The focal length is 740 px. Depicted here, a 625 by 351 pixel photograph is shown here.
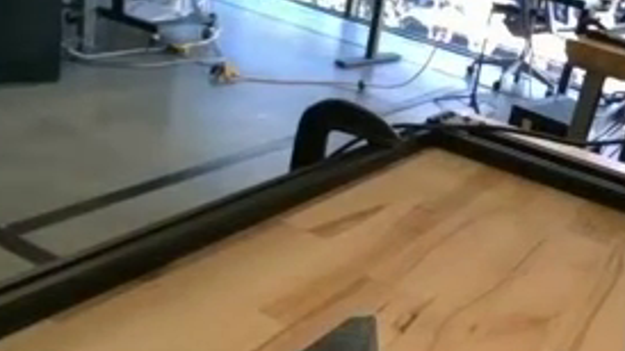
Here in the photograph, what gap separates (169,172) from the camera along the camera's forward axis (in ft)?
9.280

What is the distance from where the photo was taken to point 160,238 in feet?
1.569

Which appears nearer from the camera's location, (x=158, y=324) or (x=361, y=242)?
(x=158, y=324)

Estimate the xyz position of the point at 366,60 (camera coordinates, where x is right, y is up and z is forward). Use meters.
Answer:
(0.348, 0.713, 4.665)

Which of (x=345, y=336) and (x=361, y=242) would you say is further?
(x=361, y=242)

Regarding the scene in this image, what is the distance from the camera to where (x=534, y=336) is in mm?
458

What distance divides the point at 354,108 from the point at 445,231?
18.3 centimetres

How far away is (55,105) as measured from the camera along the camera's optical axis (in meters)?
3.304

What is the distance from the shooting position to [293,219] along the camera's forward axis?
22.53 inches

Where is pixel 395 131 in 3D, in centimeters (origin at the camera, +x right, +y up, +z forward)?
(8.8, 4.6, 77.1)

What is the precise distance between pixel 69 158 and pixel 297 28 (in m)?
2.710

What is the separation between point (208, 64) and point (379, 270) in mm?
3877

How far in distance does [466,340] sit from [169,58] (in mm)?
4055

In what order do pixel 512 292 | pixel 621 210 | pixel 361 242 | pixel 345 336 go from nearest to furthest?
1. pixel 345 336
2. pixel 512 292
3. pixel 361 242
4. pixel 621 210

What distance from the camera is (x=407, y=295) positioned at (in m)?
0.485

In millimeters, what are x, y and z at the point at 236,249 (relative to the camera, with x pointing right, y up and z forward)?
(-49, -50, 511)

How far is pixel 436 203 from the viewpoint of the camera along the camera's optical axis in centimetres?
65.1

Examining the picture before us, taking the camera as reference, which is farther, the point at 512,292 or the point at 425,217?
the point at 425,217

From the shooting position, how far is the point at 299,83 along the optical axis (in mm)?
4143

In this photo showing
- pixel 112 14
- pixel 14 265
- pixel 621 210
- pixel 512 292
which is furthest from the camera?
pixel 112 14

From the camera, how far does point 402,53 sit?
15.651ft

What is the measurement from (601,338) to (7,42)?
3311 millimetres

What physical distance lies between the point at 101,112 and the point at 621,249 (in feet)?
9.638
